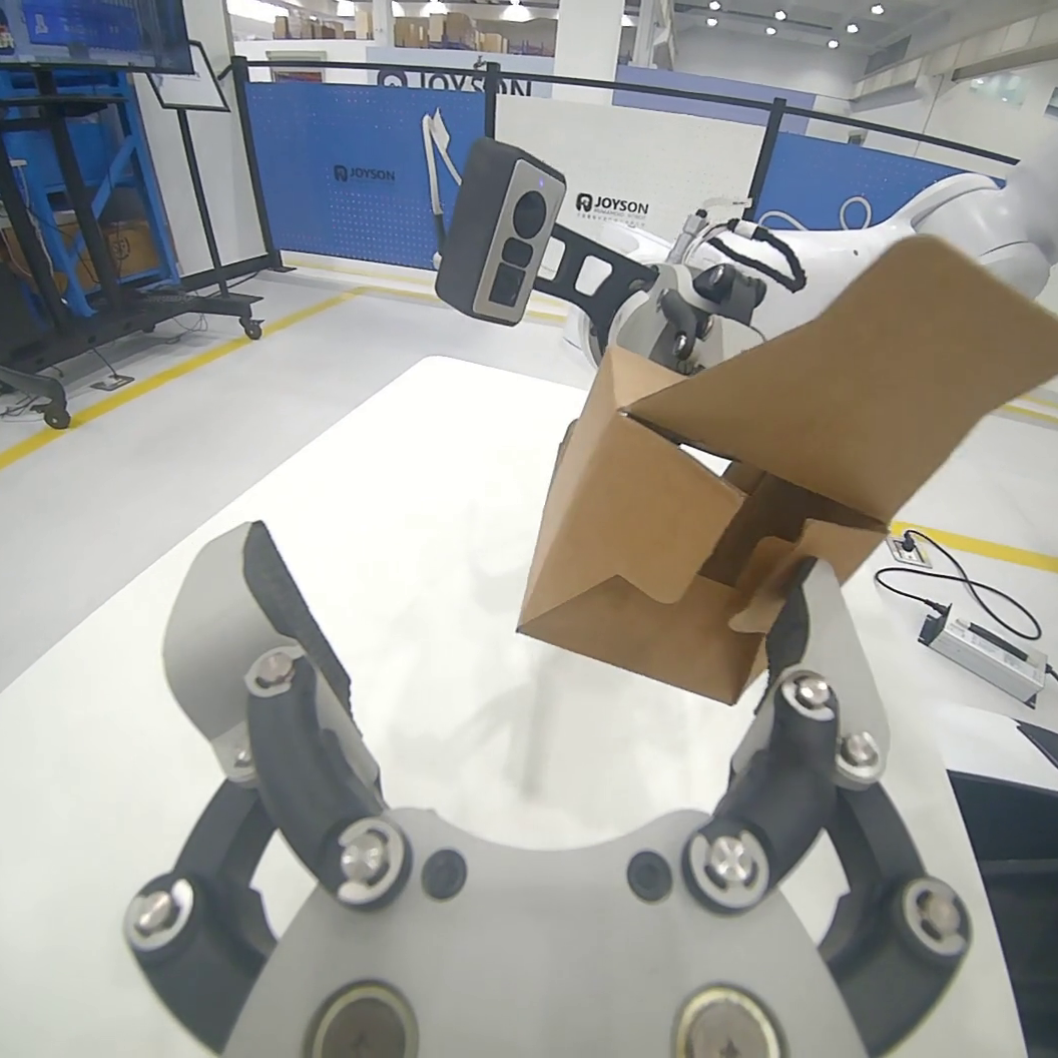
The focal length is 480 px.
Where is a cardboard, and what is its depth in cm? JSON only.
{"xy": [663, 567], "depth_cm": 12.8}
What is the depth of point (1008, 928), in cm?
49.1
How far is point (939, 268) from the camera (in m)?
0.068
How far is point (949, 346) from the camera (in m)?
0.077
